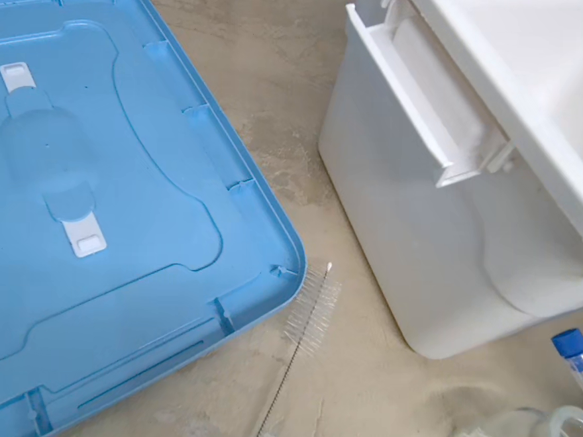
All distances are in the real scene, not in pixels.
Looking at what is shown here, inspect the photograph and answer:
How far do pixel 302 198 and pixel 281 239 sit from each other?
0.044 m

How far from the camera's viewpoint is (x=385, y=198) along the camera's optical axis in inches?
10.92

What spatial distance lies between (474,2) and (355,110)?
13.1 centimetres

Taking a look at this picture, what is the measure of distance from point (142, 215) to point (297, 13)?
0.287m

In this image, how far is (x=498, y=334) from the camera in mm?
242

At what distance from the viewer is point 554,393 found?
1.024 feet

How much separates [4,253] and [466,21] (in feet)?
0.882

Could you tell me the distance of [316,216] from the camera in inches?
13.27

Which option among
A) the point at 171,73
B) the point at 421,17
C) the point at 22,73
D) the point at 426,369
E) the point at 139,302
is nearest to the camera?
the point at 421,17

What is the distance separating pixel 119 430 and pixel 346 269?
172mm

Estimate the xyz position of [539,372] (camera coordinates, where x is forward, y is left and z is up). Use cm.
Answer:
(31.7, -17.5, -10.2)

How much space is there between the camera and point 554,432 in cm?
20.7

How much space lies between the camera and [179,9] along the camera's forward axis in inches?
16.72

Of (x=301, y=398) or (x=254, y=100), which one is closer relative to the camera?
(x=301, y=398)

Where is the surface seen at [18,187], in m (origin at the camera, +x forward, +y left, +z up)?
(0.280, 0.174, 0.018)

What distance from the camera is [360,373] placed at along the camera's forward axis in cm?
28.2

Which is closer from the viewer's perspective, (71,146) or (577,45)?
(71,146)

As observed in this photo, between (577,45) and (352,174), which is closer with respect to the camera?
(352,174)

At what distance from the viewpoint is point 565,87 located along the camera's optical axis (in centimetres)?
44.7

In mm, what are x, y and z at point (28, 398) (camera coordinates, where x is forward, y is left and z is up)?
(222, 134, -86)

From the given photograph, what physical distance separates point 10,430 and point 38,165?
0.154 m

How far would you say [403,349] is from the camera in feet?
0.979

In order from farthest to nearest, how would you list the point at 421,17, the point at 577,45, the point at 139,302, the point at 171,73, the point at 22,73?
the point at 577,45 → the point at 171,73 → the point at 22,73 → the point at 139,302 → the point at 421,17
